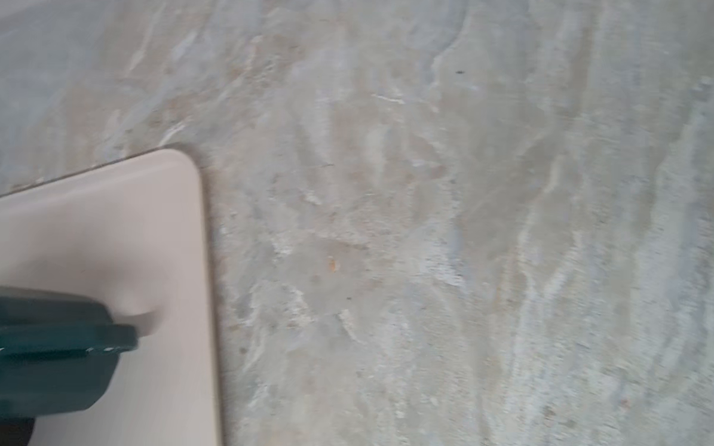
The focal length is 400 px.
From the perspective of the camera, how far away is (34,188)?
0.390 metres

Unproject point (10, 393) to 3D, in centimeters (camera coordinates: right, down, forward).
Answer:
(-21.0, 9.7, 24.5)

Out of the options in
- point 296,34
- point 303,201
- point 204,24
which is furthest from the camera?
point 204,24

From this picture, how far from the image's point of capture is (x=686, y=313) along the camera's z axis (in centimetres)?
23.6

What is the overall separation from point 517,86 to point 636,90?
0.080 m

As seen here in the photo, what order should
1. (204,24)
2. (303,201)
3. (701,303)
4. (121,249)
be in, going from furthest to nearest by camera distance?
(204,24) → (121,249) → (303,201) → (701,303)

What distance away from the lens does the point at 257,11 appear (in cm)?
39.0

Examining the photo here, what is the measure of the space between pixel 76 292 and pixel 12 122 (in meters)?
0.200

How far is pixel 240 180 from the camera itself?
13.41 inches

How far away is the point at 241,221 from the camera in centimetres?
32.9

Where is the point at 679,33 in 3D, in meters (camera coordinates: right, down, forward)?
(0.230, -0.125, 0.289)

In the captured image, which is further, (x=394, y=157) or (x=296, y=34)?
(x=296, y=34)

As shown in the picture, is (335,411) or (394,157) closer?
(335,411)

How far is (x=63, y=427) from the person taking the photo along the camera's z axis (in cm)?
31.1

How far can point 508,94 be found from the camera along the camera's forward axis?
306 millimetres

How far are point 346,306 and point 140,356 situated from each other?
0.549 ft

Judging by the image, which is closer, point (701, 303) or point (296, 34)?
point (701, 303)

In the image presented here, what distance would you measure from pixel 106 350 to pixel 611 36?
0.423m

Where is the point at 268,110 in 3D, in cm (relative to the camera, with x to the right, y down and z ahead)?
(-7.5, -8.7, 35.4)

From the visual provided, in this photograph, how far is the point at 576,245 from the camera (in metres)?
0.262

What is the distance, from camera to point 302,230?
314mm

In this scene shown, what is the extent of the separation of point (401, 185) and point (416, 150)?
0.028 m

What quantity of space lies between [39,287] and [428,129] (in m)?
0.351
